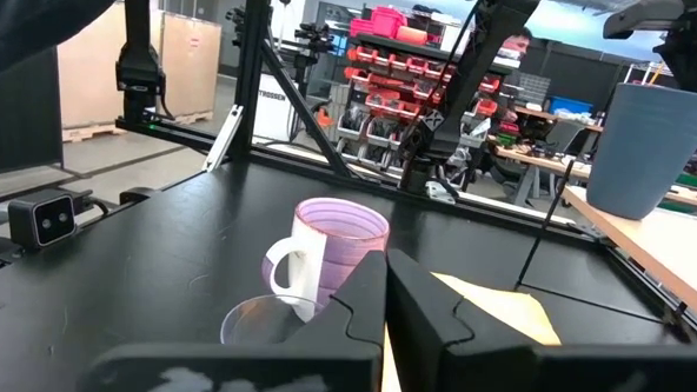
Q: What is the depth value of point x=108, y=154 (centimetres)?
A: 287.4
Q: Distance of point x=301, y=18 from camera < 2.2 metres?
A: No
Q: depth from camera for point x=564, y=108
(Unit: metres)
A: 3.904
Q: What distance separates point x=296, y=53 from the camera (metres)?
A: 3.468
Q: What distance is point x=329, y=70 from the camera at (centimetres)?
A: 361.2
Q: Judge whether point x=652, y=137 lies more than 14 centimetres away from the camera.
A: Yes
